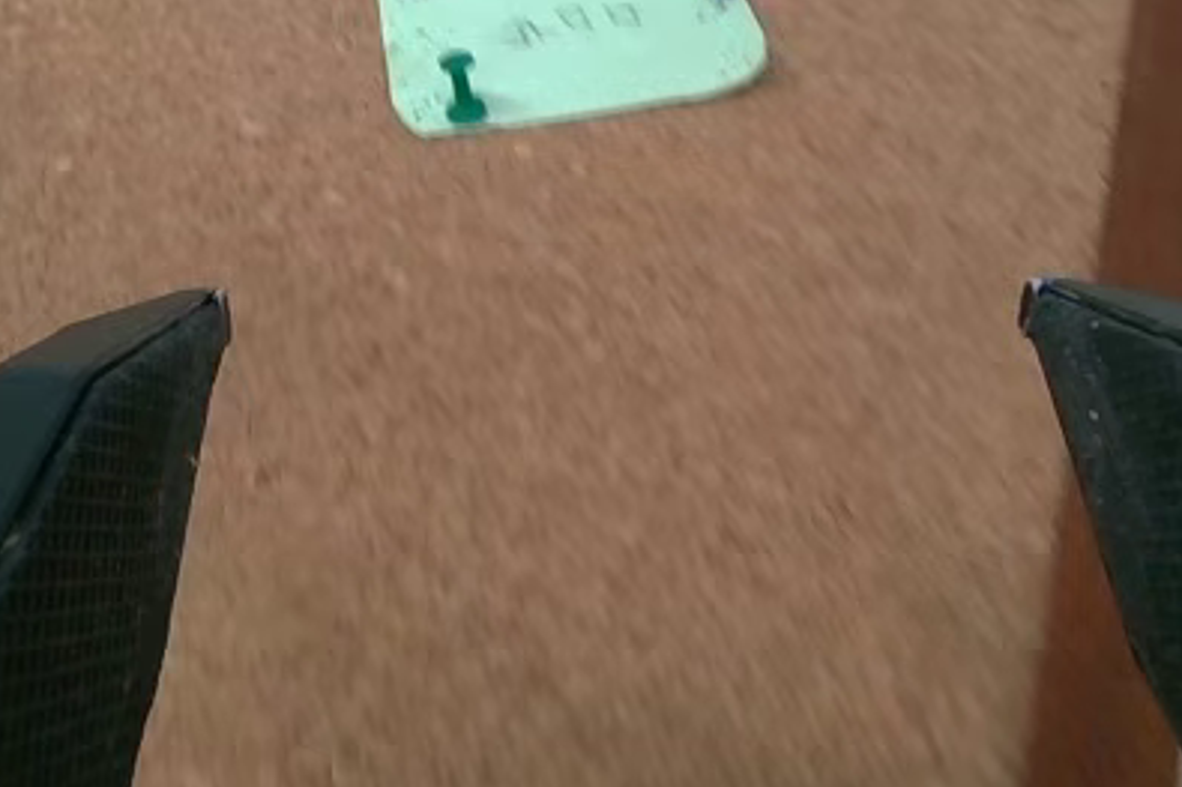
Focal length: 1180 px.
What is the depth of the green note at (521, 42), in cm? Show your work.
Actual size ≈ 7.5 cm
Opposite edges: (386, 60), (751, 12)
Size in pixels = √((751 − 386)² + (60 − 12)²) = 368 px
Depth = focal length × actual size / size in pixels = 1180 × 7.5 / 368 = 24.0 cm
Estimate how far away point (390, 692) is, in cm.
15.5
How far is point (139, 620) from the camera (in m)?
0.080
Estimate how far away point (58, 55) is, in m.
0.241
